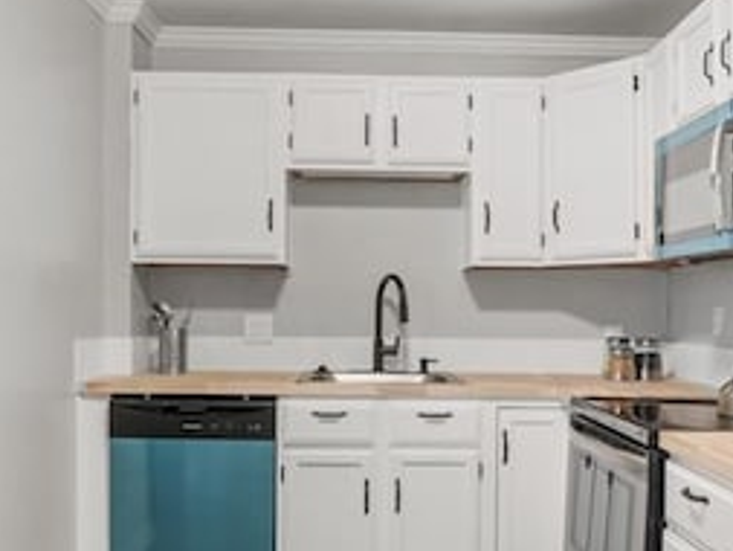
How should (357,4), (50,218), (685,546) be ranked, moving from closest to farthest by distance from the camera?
(685,546) → (50,218) → (357,4)

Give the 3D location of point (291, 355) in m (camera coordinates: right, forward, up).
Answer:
(-0.34, 3.98, -0.36)

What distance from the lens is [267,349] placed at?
3974 millimetres

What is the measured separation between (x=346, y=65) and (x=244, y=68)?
17.9 inches

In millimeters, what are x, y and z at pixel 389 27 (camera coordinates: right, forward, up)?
(101, 3856, 1072)

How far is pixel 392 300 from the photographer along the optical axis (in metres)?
3.99

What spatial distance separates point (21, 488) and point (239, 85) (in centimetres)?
179

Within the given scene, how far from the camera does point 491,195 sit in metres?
3.67

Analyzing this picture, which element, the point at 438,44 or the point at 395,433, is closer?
the point at 395,433

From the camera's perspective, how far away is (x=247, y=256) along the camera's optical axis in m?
3.65

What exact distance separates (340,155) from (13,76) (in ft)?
4.52

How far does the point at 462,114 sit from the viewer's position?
3674mm

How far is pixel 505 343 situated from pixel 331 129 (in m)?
1.25

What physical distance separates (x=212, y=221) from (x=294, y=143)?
0.46 metres

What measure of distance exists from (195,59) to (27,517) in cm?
212

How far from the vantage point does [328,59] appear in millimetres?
3953

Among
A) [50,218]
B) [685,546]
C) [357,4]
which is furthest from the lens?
[357,4]

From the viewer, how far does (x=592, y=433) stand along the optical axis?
2609mm

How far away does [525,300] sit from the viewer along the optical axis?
402 cm

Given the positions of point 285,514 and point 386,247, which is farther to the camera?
point 386,247

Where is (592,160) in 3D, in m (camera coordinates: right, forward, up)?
(0.90, 3.52, 0.45)

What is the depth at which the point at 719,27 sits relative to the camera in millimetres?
2616

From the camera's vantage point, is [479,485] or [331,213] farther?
[331,213]
